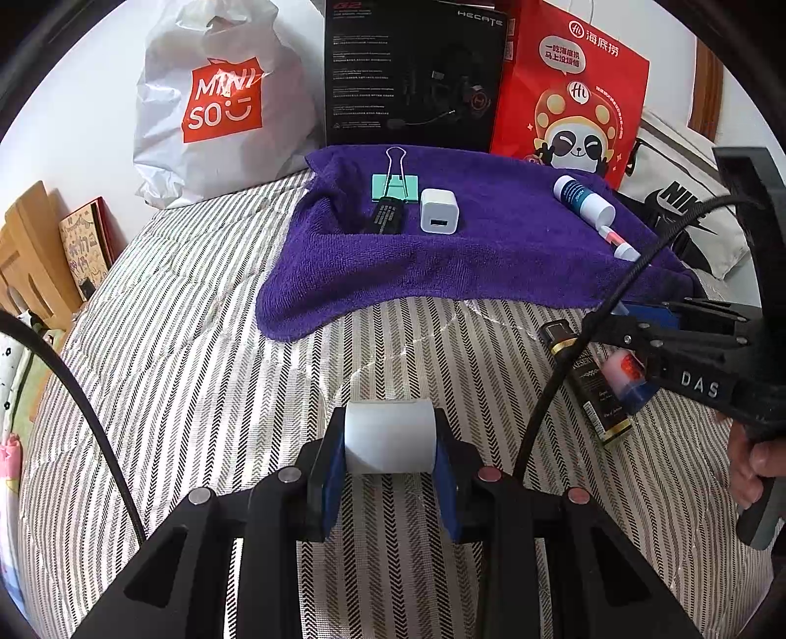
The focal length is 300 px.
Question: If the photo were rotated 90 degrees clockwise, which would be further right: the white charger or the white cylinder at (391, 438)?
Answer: the white charger

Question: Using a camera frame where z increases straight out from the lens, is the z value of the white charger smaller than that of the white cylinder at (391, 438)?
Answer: no

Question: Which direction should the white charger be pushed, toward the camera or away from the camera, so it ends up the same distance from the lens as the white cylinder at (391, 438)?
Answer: toward the camera

